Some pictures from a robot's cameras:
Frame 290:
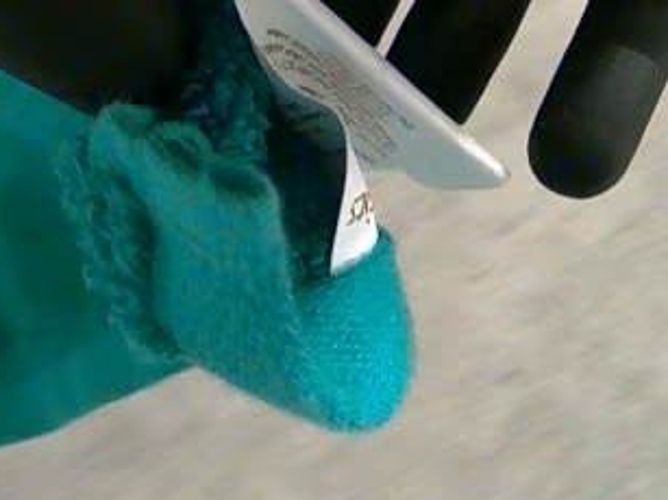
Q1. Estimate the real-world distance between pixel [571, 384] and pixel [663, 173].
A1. 0.140 meters

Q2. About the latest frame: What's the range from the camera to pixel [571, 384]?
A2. 0.540 meters

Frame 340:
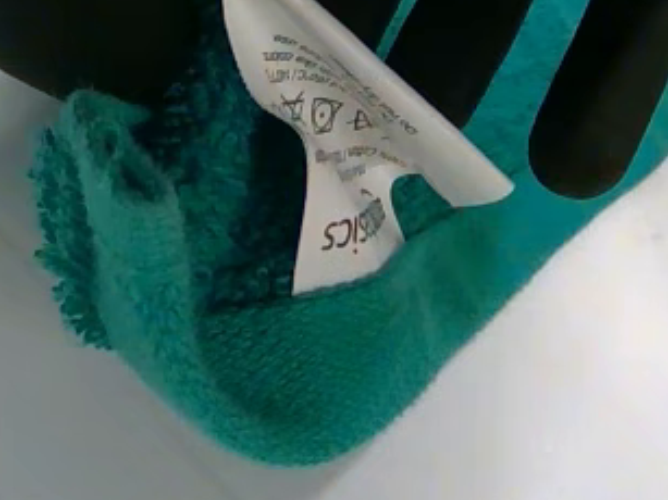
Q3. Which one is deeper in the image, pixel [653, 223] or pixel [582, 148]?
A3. Pixel [653, 223]

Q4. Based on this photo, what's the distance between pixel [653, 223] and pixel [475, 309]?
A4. 0.081 meters

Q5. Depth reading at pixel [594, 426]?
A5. 0.178 meters

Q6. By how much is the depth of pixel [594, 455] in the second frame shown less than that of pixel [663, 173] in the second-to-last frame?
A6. 0.339 meters

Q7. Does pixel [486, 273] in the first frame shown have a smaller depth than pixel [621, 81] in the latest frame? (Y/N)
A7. N

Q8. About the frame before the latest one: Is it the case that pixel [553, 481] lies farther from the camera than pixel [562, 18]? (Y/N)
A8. Y

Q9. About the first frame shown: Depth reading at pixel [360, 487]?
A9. 0.541 meters

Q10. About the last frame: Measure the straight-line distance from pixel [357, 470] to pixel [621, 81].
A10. 0.074 meters

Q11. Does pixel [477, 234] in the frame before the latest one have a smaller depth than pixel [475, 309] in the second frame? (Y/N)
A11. N

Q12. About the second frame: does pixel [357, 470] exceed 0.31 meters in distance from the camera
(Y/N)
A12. N

